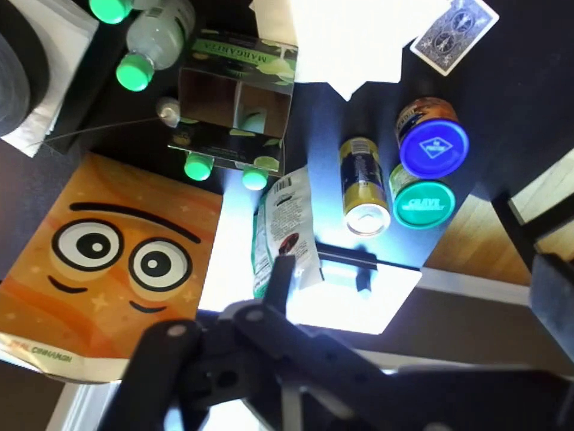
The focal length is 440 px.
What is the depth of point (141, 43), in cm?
40.5
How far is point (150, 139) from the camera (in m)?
0.602
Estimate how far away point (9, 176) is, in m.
0.635
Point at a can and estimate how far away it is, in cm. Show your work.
Location: (433, 141)
Endpoints: (410, 103), (447, 174)
Span in pixels = √((447 − 410)² + (174 − 103)²) = 80 px
Real span ≈ 10.5 cm
Depth = focal length × real span / span in pixels = 440 × 10.5 / 80 = 57.8 cm
